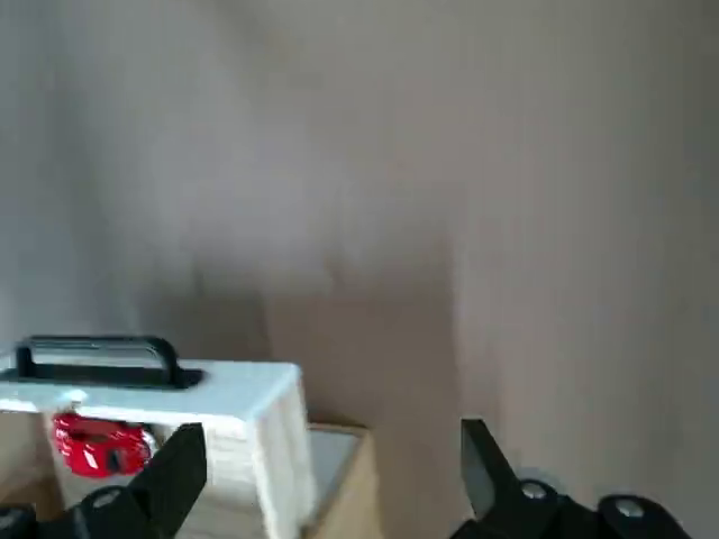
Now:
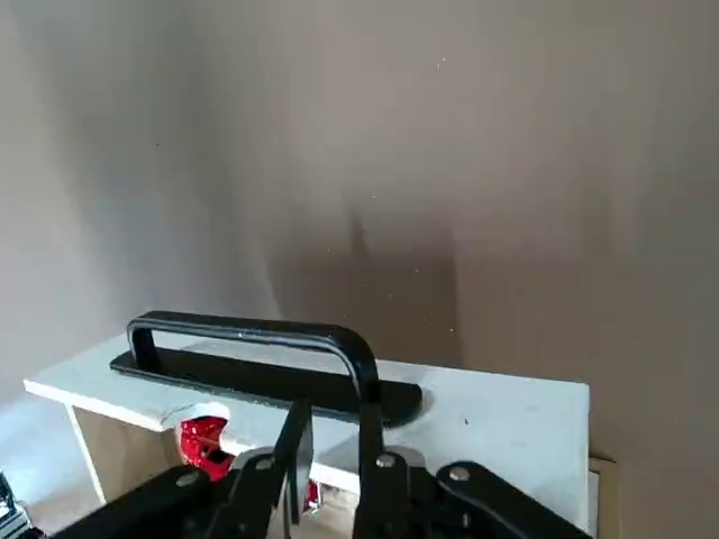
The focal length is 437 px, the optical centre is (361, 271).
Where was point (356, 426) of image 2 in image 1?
[159, 392]
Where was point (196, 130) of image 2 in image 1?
[76, 200]
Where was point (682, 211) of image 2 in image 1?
[377, 265]
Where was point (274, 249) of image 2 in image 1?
[138, 291]
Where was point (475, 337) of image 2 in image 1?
[278, 349]
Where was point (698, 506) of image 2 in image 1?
[413, 449]
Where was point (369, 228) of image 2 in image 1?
[205, 275]
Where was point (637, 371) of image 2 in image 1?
[370, 364]
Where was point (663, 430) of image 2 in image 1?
[389, 401]
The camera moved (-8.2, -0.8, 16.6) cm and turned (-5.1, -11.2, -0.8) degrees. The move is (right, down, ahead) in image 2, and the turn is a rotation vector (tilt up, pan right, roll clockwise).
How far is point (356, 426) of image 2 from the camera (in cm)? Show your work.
Same point in image 1: (159, 392)
Lens distortion: small
Corrected for the turn = (159, 392) rotated by (5.1, 11.2, 0.8) degrees = (257, 342)
Disparity in x = 257 − 356 = -99 px
Pixels from centre = 257 − 361 = -104 px
Depth = (focal length × move right − pixels from centre × move ahead) / disparity = (437 × (-8.2) − (-104) × 16.6) / (-99) = (-3583.4 − (-1726.4)) / (-99) = -1857 / (-99) = 18.8 cm
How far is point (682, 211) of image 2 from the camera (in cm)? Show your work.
Same point in image 1: (377, 265)
Lens distortion: small
Corrected for the turn = (377, 265) rotated by (5.1, 11.2, 0.8) degrees = (465, 226)
Disparity in x = 465 − 682 = -217 px
Pixels from centre = 465 − 361 = 104 px
Depth = (focal length × move right − pixels from centre × move ahead) / disparity = (437 × (-8.2) − 104 × 16.6) / (-217) = (-3583.4 − 1726.4) / (-217) = -5309.8 / (-217) = 24.5 cm
